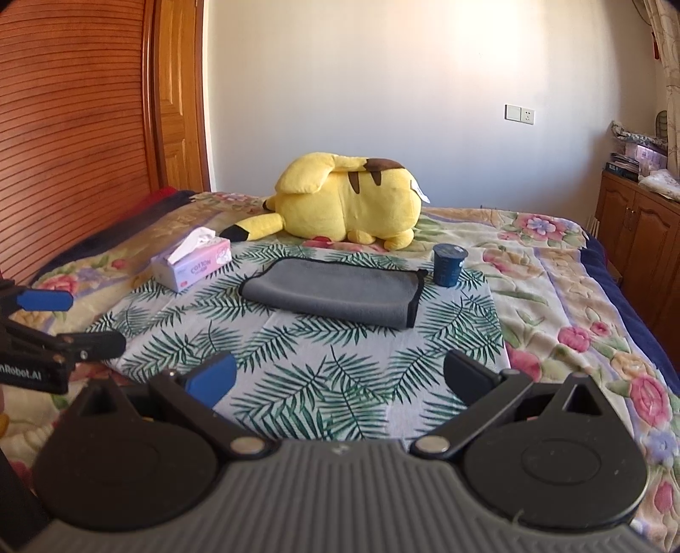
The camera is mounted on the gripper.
what length is the blue cup @ [449, 256]
Maybe 8.2 cm.
ok so the tissue box @ [211, 256] and the leaf-print cloth @ [313, 377], which one is further away from the camera in this shot
The tissue box.
How far does the camera sit from the blue cup @ [449, 256]?
I'd say 54.5 cm.
